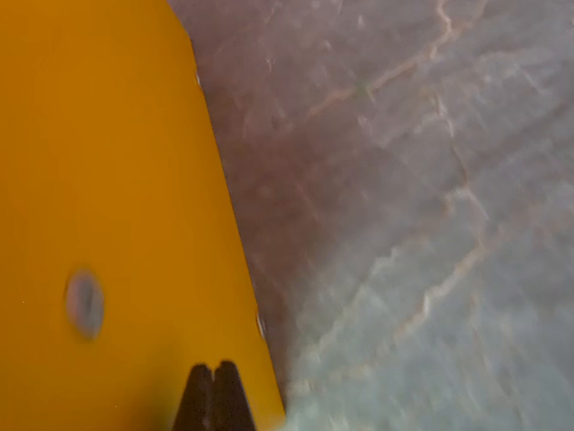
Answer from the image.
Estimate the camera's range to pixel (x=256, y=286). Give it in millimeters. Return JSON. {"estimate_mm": 214}
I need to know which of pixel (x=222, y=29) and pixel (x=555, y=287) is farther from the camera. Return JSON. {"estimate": "pixel (x=222, y=29)"}
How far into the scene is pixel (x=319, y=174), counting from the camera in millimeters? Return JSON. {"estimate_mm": 220}
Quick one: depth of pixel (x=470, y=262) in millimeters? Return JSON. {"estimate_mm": 202}
